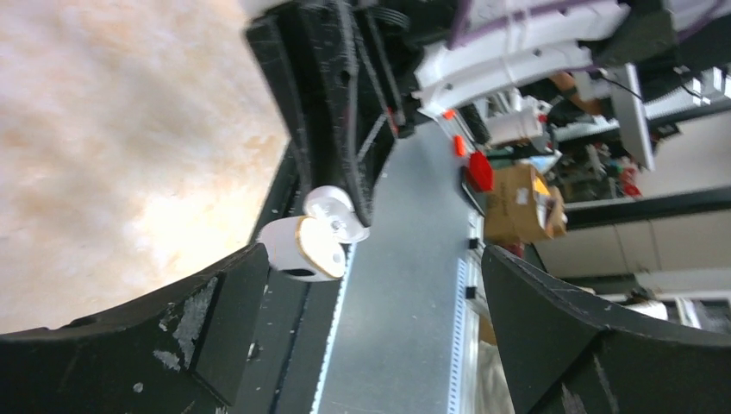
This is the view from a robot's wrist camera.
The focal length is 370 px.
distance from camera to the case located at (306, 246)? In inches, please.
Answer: about 7.2 inches
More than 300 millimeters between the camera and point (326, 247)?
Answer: no
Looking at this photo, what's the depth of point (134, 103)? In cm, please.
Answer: about 34.1 centimeters
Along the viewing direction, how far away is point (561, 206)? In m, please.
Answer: about 3.587 meters
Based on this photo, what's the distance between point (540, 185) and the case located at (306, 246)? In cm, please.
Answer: about 331.7 centimeters
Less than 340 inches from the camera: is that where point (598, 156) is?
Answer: yes
